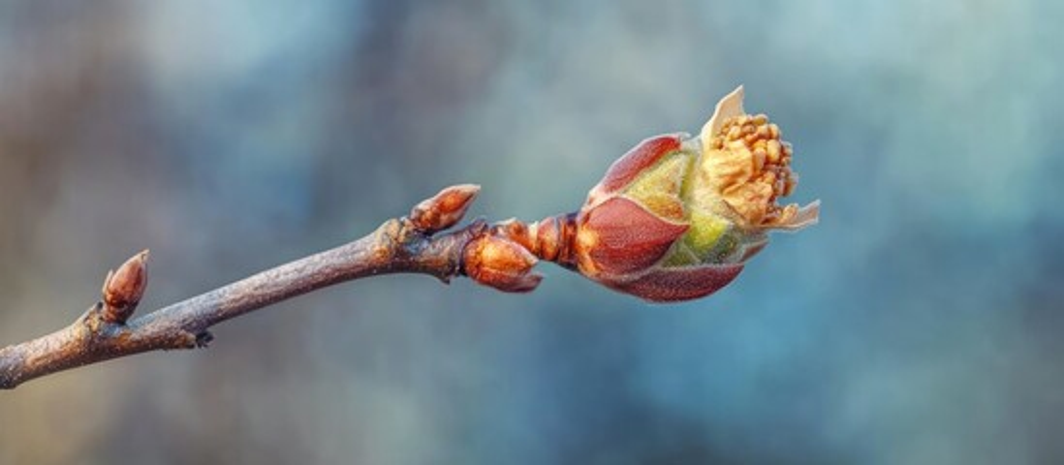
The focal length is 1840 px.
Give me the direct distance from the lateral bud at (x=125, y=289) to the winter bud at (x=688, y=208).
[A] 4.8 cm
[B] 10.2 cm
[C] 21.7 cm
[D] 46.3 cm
A
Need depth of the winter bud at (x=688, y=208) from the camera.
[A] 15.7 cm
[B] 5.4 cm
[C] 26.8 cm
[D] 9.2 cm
A
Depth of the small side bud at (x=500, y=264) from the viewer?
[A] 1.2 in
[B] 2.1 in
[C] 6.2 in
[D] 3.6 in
C
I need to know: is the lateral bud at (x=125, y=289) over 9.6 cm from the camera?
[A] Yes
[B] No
A
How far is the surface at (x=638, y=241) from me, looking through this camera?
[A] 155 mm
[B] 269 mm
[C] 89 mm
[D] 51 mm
A
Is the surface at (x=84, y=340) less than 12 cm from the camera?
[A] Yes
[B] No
B
